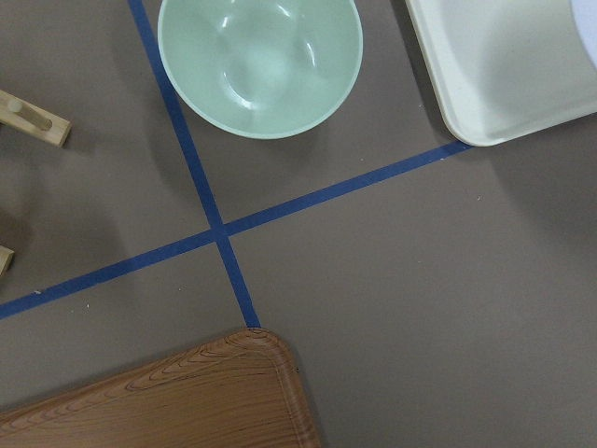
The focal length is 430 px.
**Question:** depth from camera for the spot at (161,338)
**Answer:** 12.9 inches.

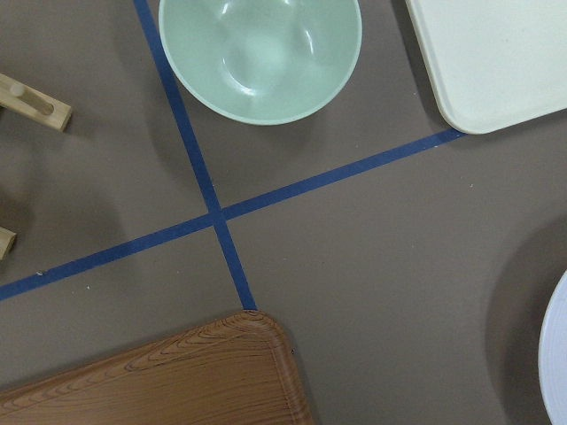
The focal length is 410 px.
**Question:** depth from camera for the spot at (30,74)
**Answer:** 12.1 inches.

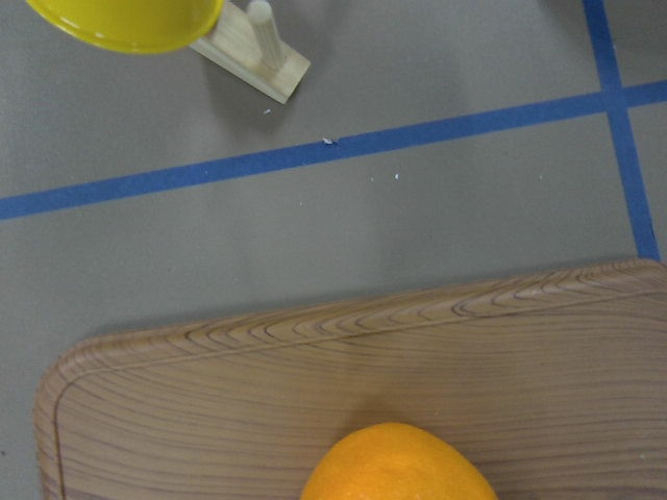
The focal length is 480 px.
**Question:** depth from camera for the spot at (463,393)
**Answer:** 8.2 inches.

